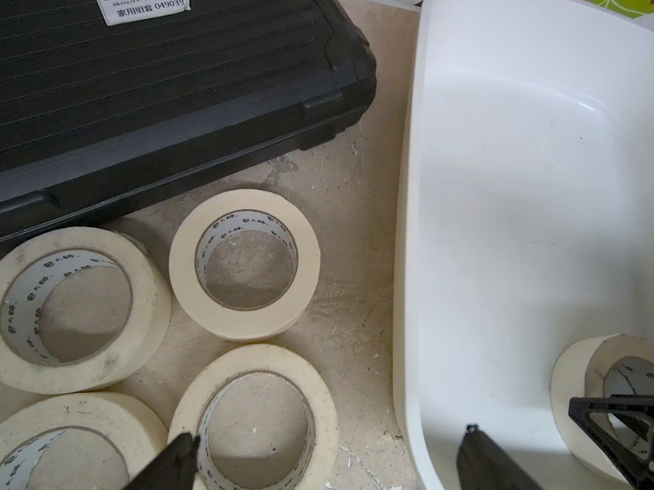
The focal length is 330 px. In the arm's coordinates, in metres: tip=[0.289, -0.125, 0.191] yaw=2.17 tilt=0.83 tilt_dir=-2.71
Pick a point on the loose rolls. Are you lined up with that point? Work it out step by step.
Loose rolls: pixel (243, 264)
Where the gripper would land, going straight down: (296, 413)
Offset right in the image ≈ -0.052 m
Offset up in the image ≈ 0.117 m
Image right, in the arm's axes = (cos(yaw), sin(yaw)) = (cos(2.17), sin(2.17)) = (-0.564, 0.826)
Image up, in the arm's axes = (-sin(yaw), cos(yaw)) = (-0.826, -0.564)
Move = offset right × image right + offset up × image up = -0.052 × (-0.564, 0.826) + 0.117 × (-0.826, -0.564) = (-0.067, -0.109) m
Goal = tip + move = (0.289, -0.125) + (-0.067, -0.109) = (0.222, -0.234) m
Length of the move = √((-0.067)² + (-0.109)²) = 0.128 m
Lined up (within 0.02 m)? 0.128 ≥ 0.02, so no
